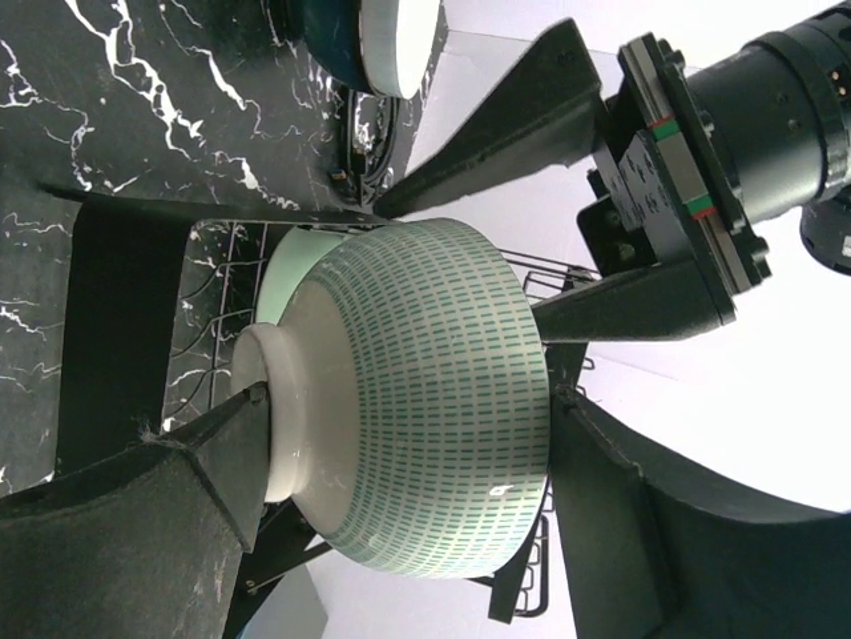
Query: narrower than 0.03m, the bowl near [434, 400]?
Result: no
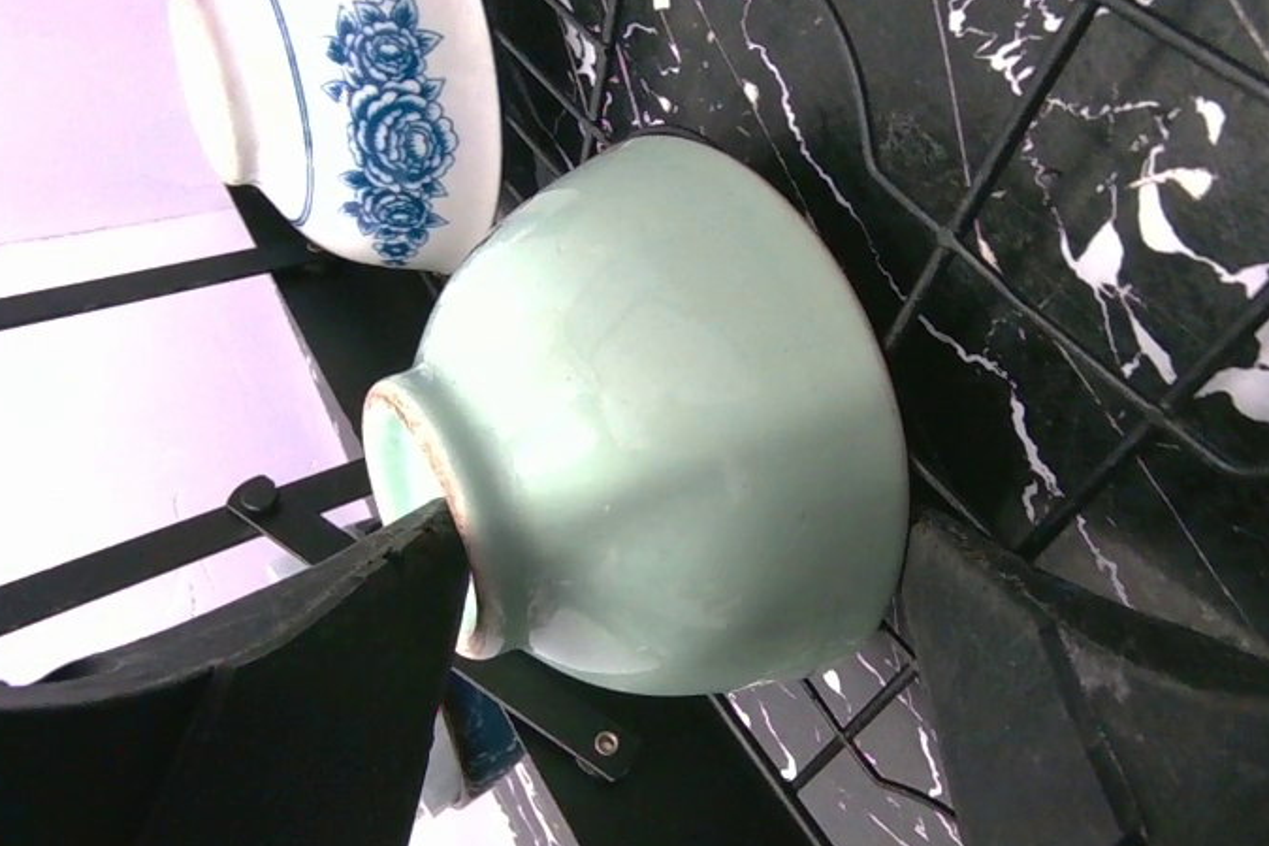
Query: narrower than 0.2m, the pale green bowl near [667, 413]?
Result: yes
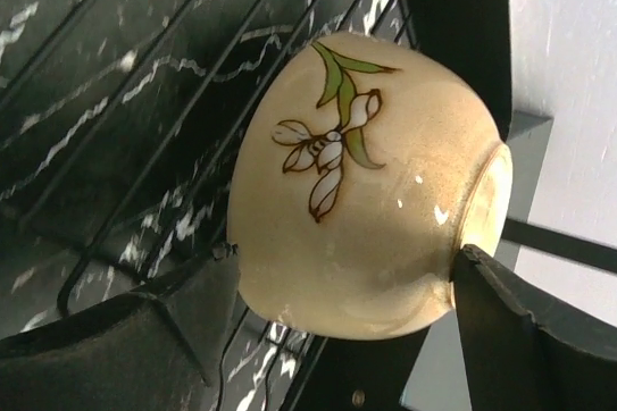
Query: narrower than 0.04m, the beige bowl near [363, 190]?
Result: no
